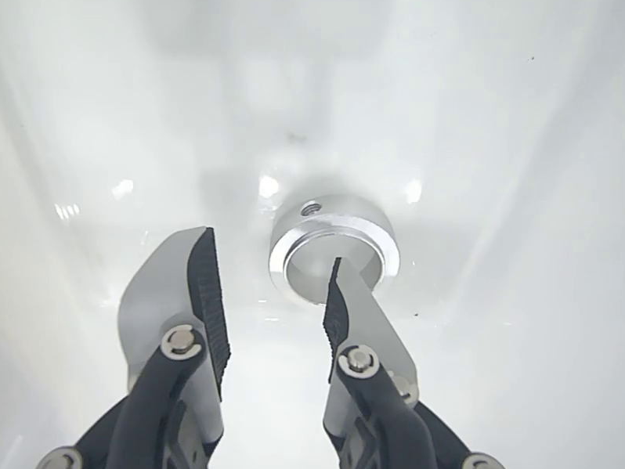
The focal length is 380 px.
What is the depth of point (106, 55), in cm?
11.0
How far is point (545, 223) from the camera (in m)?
0.138
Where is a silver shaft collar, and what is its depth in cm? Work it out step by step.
Location: (345, 227)
Opposite edges: (270, 247), (399, 249)
Size in pixels = √((399 - 270)² + (249 - 247)²) = 129 px
Actual size ≈ 4.7 cm
Distance = focal length × actual size / size in pixels = 380 × 4.7 / 129 = 13.8 cm
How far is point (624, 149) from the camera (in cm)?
11.7
